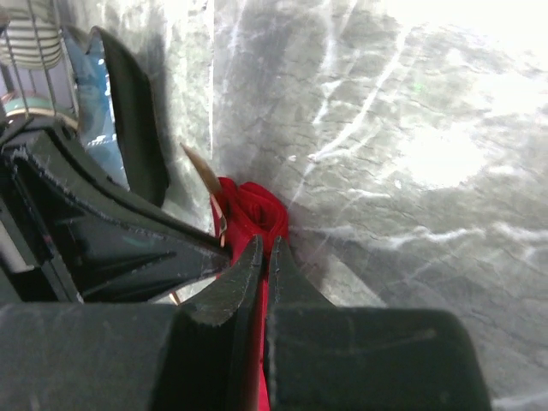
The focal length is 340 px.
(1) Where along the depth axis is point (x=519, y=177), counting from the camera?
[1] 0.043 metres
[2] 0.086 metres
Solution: [2] 0.086 metres
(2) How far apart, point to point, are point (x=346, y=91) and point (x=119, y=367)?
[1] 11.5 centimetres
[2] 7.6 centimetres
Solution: [1] 11.5 centimetres
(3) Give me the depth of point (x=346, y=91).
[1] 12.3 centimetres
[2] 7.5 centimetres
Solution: [1] 12.3 centimetres
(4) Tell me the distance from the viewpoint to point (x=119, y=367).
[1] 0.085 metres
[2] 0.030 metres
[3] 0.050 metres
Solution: [2] 0.030 metres
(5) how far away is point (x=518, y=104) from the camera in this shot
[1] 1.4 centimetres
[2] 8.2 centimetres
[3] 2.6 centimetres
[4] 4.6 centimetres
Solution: [2] 8.2 centimetres
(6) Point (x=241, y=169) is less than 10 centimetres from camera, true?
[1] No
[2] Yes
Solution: [1] No
